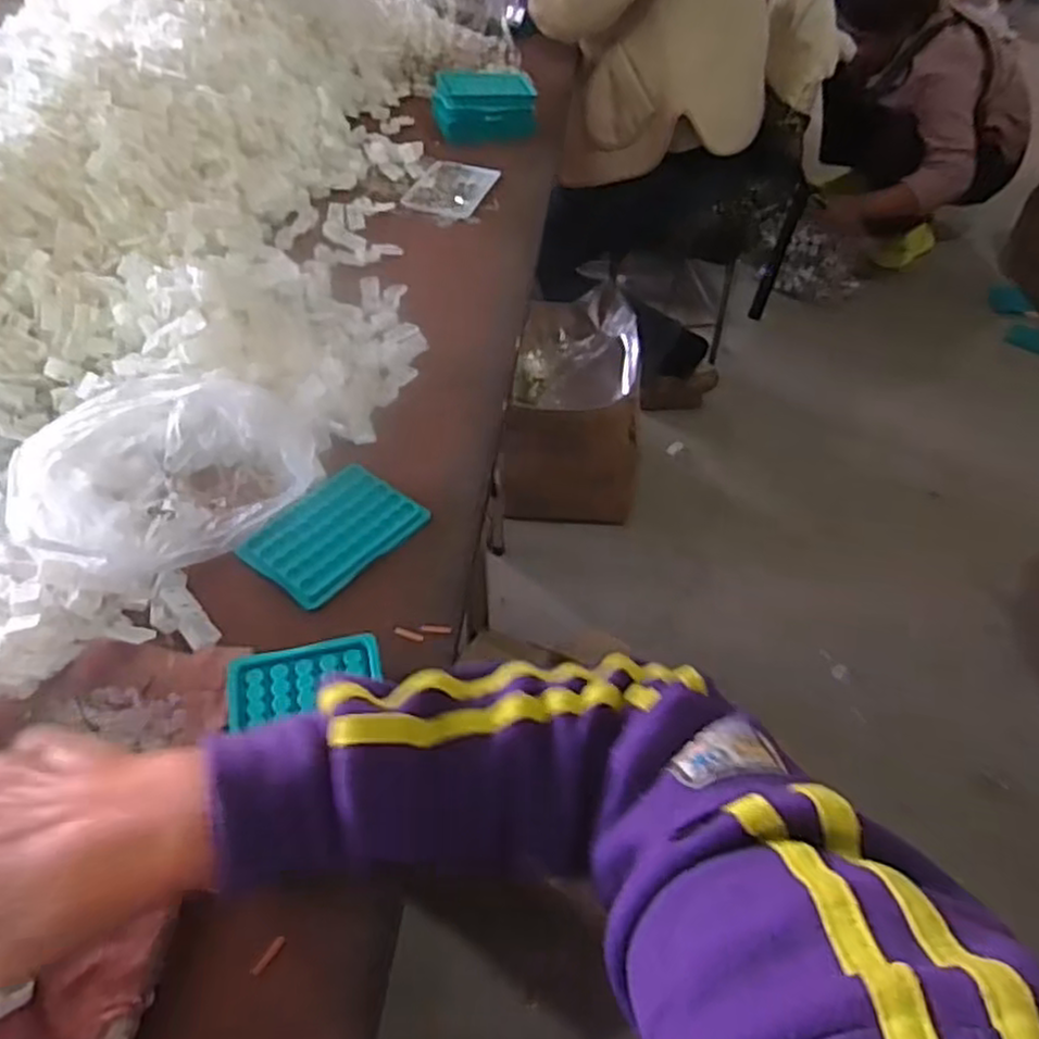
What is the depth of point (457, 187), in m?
1.025
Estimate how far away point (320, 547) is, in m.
0.624
